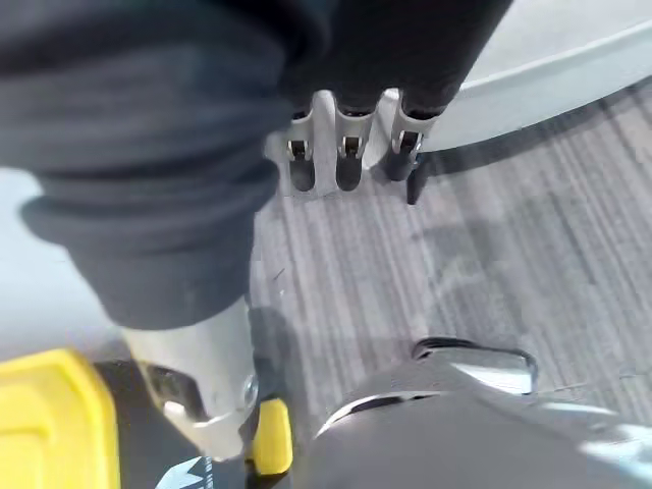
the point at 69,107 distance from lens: 0.039 m
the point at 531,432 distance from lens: 0.159 m
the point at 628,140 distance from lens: 0.531 m
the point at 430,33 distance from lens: 0.061 m
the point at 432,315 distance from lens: 0.583 m
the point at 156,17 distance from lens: 0.036 m
